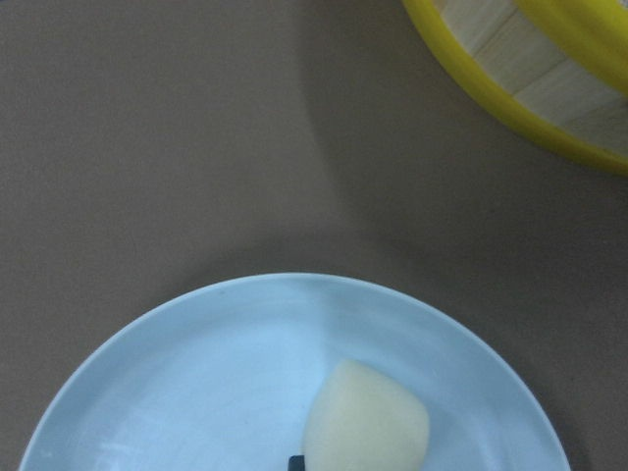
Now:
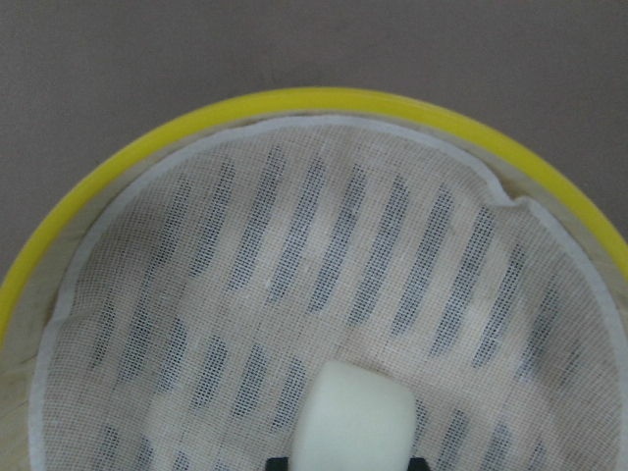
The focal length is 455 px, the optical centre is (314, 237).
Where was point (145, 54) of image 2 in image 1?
out of view
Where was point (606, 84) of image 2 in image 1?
out of view
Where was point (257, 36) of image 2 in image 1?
out of view
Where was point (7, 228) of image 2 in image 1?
out of view
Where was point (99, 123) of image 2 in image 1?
out of view
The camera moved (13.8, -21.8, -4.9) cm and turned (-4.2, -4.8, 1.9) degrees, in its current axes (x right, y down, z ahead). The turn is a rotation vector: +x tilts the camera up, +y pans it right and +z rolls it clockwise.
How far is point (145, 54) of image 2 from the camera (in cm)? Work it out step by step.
In image 1: out of view, so can't triangulate
Depth by eye ≈ 18.8 cm
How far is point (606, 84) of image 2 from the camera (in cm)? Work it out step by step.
In image 1: out of view, so can't triangulate
Depth by eye ≈ 17.4 cm
